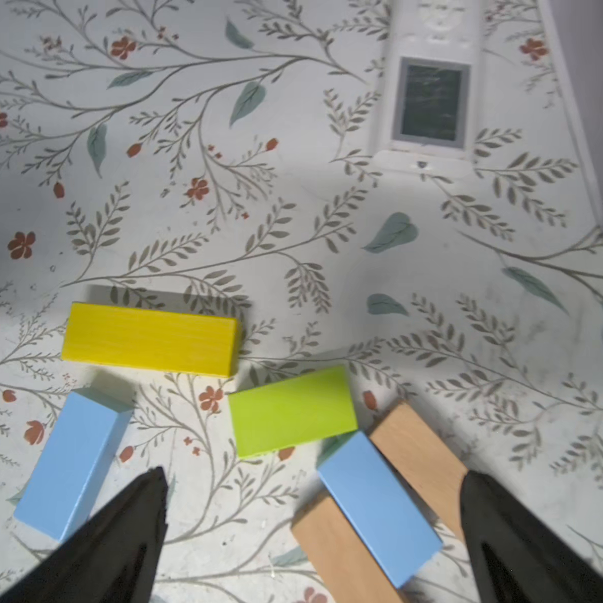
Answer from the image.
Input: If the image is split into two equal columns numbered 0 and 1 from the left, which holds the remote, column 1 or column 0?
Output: column 1
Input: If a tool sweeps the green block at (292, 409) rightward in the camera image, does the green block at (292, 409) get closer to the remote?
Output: yes
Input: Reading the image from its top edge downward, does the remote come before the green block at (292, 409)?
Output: yes
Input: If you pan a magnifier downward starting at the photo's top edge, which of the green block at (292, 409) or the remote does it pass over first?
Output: the remote
